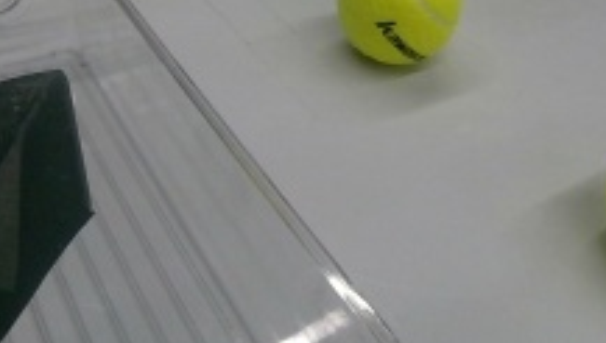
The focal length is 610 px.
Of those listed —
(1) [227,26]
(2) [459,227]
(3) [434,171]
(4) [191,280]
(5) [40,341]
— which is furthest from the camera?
(1) [227,26]

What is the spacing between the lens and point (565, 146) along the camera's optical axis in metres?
0.290

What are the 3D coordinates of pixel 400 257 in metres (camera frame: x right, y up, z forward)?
(0.038, -0.033, 0.234)

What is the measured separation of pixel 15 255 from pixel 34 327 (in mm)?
144

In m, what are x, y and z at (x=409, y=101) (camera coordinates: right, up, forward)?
(0.055, 0.036, 0.306)

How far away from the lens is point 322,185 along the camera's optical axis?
25.9 centimetres

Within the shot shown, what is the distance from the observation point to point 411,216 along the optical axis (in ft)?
0.820

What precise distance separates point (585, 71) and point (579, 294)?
166mm

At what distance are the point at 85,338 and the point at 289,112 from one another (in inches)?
5.34

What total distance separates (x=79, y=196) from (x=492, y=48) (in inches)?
12.13

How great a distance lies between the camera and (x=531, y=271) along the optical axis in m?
0.234

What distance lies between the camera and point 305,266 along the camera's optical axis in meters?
0.148

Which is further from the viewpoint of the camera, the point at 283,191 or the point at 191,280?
the point at 283,191

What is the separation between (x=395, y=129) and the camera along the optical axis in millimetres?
289

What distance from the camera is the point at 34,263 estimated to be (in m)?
0.079

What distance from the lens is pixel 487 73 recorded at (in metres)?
0.330

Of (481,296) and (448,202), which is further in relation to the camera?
(448,202)

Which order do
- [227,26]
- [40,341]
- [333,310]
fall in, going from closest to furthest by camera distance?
[333,310] < [40,341] < [227,26]

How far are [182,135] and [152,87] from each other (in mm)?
28

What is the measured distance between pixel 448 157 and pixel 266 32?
0.130m

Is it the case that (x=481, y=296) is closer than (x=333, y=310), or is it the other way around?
(x=333, y=310)

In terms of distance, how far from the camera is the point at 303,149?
27.4cm

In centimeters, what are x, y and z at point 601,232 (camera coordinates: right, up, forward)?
(12.8, -2.6, 25.0)
